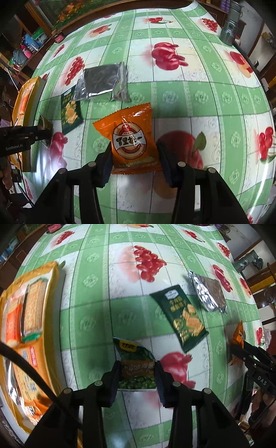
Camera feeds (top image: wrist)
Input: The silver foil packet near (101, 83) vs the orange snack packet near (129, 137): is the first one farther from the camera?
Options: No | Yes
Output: Yes
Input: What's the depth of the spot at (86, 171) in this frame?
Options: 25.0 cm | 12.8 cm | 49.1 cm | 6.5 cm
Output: 6.5 cm
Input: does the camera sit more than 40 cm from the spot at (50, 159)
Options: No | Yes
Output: No
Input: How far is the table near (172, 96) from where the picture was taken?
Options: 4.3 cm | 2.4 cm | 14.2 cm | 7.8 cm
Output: 14.2 cm
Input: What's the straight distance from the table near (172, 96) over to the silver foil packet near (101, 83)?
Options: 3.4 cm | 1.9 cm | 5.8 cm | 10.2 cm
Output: 10.2 cm
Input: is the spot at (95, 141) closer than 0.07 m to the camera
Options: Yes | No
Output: No
